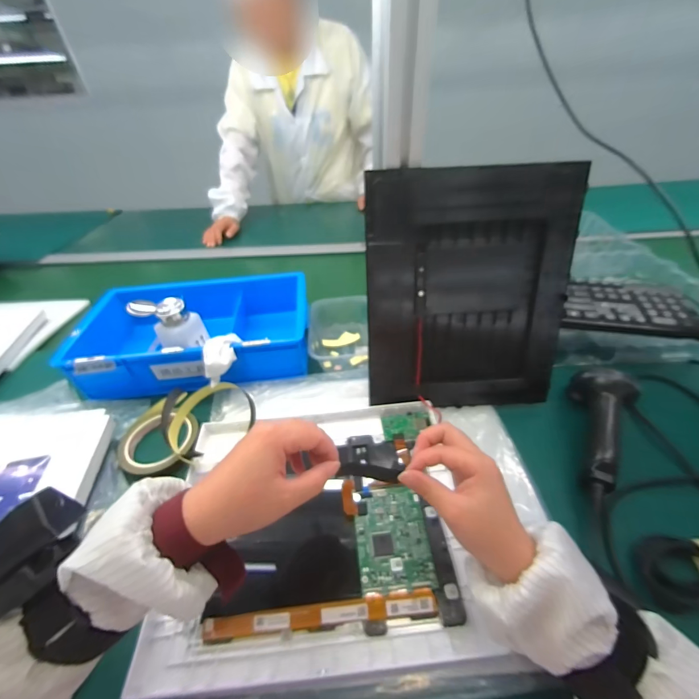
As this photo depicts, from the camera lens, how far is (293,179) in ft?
3.658

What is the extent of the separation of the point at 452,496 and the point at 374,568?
12.5cm

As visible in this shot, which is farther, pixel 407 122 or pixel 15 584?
pixel 407 122

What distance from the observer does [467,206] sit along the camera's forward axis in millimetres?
363

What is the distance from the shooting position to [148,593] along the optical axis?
0.181 m

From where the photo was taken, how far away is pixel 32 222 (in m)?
0.949

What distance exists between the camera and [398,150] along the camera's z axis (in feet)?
1.136

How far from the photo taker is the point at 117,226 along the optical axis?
1.179m

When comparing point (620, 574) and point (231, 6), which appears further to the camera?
point (231, 6)

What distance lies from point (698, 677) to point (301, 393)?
0.421 meters

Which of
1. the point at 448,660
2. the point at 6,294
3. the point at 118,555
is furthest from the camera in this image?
the point at 6,294

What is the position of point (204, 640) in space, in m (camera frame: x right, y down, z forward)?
(-0.124, 0.249, 0.282)

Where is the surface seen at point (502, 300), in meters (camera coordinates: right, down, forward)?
(0.191, -0.061, 0.410)

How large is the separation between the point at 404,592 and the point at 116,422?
442 millimetres

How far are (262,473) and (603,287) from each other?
1.934 ft

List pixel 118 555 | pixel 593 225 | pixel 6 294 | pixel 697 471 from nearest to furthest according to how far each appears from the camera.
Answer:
pixel 118 555
pixel 697 471
pixel 593 225
pixel 6 294

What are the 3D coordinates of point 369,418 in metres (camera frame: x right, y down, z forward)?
(0.026, 0.093, 0.443)

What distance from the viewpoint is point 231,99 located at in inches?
37.34

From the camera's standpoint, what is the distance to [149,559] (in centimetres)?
18.2

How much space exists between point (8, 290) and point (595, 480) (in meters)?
1.370

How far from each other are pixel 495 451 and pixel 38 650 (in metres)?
0.418

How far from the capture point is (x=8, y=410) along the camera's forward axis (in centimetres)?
48.0
